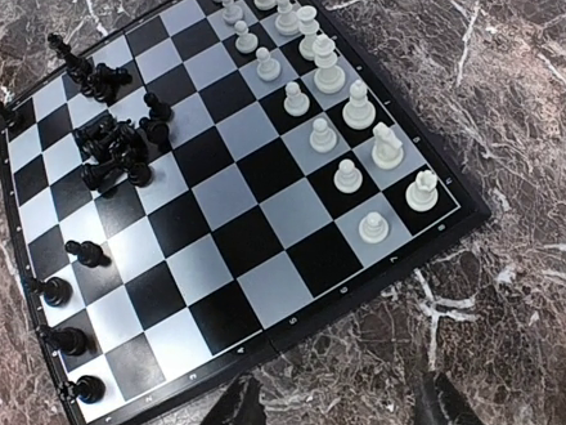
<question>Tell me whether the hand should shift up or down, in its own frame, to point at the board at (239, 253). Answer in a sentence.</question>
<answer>Move the gripper down.</answer>
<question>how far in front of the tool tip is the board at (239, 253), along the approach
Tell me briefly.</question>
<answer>13.5 cm or so.</answer>
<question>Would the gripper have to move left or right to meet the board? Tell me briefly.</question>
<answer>Left, I think.</answer>
